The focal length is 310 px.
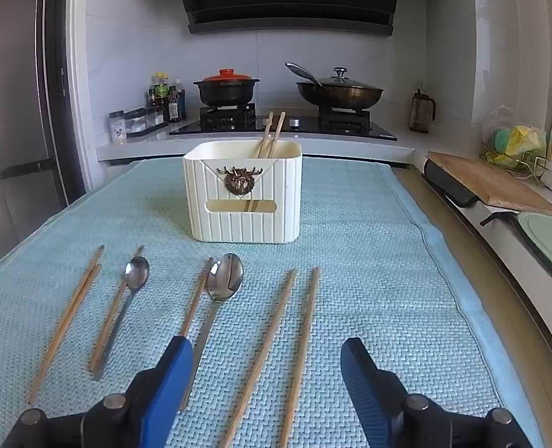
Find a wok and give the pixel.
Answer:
[339,94]

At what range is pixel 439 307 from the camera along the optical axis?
311 millimetres

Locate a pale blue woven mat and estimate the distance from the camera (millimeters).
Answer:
[369, 264], 390 millimeters

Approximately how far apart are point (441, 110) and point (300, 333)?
44.99 inches

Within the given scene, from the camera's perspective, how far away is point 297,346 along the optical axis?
26.5 cm

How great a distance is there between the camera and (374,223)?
0.474 metres

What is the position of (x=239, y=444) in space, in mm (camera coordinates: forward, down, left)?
(176, 157, 25)

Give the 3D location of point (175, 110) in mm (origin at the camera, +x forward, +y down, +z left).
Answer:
(1267, -526, 446)

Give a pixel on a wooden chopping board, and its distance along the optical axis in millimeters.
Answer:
(488, 182), 501 millimeters

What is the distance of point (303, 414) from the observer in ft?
0.657

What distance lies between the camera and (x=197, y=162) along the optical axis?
1.252ft

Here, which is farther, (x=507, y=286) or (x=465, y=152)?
(x=465, y=152)

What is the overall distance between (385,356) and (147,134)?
1.070 metres

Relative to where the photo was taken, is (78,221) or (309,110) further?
(309,110)

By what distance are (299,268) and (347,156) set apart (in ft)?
1.816

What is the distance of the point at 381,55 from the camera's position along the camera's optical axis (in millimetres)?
1167

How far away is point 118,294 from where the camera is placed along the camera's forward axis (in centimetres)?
32.1

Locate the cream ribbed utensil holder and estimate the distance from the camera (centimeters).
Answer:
[243, 194], 39.8 centimeters

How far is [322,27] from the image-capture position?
1093 mm

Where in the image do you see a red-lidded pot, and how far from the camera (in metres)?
(227, 85), 1.006 metres

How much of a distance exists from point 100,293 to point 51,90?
855mm

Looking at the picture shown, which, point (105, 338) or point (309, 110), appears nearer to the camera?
point (105, 338)
